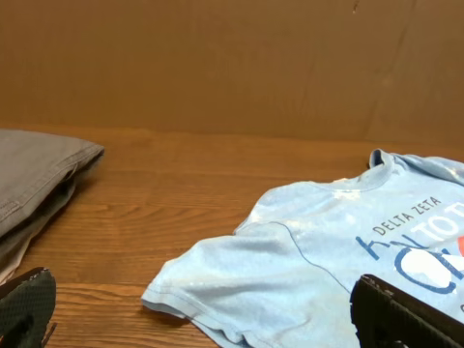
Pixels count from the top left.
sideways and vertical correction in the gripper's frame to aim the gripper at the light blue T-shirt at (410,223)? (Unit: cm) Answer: 26.7 cm to the right, 16.5 cm down
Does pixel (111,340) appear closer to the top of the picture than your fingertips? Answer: no
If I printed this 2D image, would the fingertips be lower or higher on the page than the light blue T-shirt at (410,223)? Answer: lower
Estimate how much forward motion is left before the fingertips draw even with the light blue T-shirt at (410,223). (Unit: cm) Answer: 26.9 cm
